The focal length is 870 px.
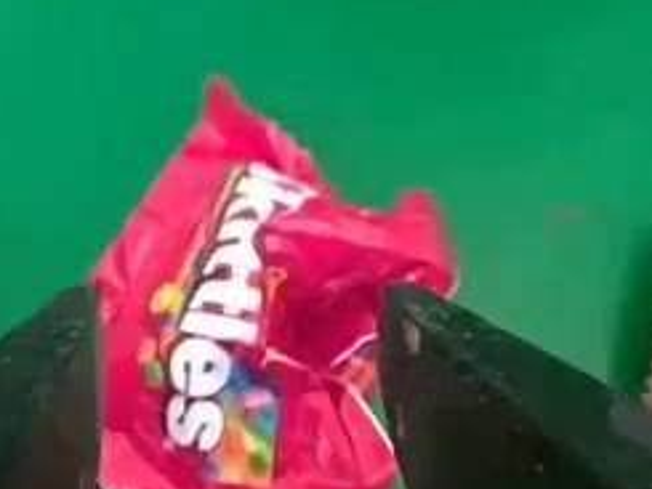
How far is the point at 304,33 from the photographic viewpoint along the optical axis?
0.611ft

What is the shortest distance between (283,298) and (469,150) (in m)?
0.060

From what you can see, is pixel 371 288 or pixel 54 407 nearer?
pixel 54 407

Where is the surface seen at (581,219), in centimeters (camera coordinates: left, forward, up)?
(-4.7, 17.9, 0.5)

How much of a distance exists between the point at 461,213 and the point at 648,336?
0.039 metres

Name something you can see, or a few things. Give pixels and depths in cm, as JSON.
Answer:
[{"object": "red candy packet", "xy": [246, 346], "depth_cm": 13.8}]

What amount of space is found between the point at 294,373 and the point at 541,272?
2.31 inches

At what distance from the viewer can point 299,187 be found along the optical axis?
0.485 feet

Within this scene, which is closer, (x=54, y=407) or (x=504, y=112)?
(x=54, y=407)

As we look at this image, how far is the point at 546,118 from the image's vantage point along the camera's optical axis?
185 mm

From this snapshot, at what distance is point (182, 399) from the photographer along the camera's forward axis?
0.138 meters

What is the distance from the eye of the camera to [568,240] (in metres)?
0.177

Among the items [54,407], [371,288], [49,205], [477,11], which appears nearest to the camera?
[54,407]

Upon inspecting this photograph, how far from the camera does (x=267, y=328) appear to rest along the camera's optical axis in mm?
139

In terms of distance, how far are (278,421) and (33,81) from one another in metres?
0.090

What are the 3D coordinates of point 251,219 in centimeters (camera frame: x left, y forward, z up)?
(1.2, 14.2, 0.4)

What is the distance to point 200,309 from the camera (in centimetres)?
13.9

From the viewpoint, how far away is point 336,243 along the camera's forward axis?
14.4cm
